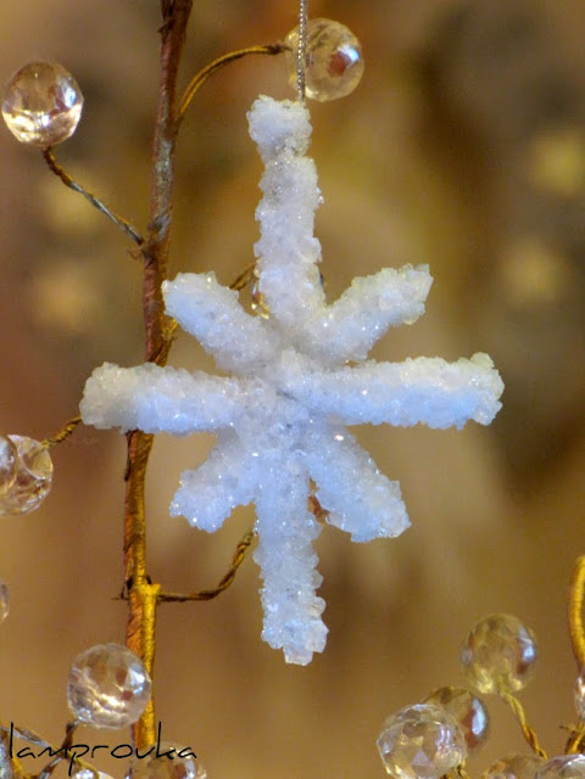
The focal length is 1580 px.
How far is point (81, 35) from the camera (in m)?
0.33
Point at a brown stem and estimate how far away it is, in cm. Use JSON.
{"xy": [90, 197], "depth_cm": 28.4}
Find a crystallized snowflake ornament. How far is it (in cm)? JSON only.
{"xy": [295, 390], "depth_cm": 24.5}
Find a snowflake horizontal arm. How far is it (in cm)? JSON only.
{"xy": [405, 391], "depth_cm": 24.4}
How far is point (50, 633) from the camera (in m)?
0.33
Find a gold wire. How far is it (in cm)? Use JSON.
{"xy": [217, 67], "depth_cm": 30.2}
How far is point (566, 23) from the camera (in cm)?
34.2
